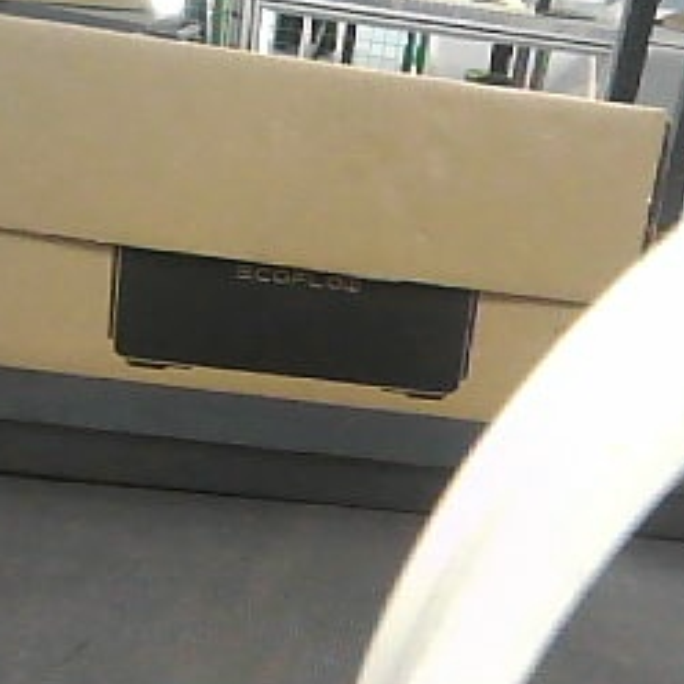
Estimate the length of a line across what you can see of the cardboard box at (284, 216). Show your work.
Actual size ≈ 21.1 cm
Opposite edges: (259, 392), (306, 62)
Apparent size = √((306 - 259)² + (392 - 62)²) = 333 px
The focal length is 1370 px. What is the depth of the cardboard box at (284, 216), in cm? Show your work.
Depth = focal length × actual size / apparent size = 1370 × 21.1 / 333 = 86.8 cm
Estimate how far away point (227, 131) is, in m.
0.848
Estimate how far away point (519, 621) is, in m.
0.086
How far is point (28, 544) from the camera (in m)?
0.840
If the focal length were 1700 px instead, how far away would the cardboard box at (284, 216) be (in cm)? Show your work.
Depth = focal length × actual size / apparent size = 1700 × 21.1 / 333 = 107.7 cm
